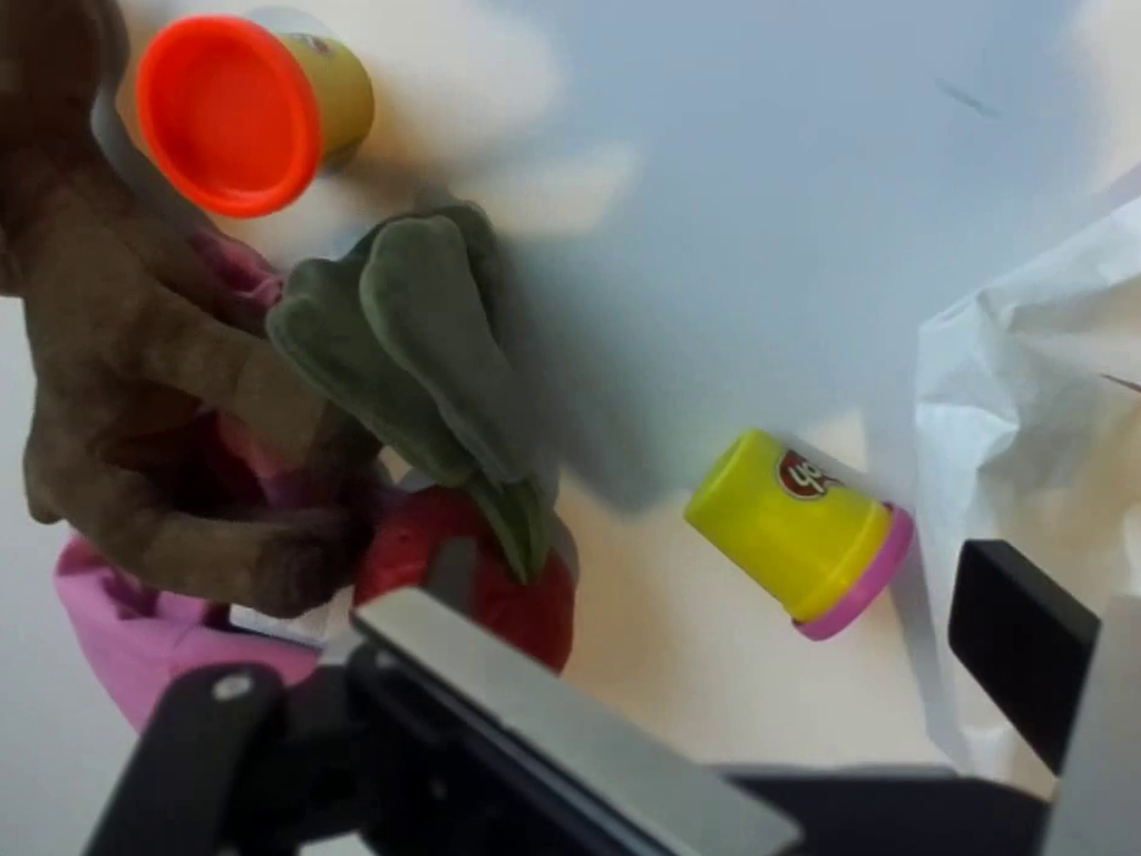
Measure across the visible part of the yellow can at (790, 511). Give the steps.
Physical size ≈ 6.1 cm
Edge pixels: (725, 449), (877, 595)
Apparent size = √((877 - 725)² + (595 - 449)²) = 211 px
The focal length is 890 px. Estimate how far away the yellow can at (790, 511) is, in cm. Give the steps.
Depth = focal length × physical size / apparent size = 890 × 6.1 / 211 = 25.7 cm
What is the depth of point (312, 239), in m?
0.310
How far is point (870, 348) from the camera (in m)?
0.276
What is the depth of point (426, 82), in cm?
27.5
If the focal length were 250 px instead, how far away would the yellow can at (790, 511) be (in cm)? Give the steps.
Depth = focal length × physical size / apparent size = 250 × 6.1 / 211 = 7.2 cm
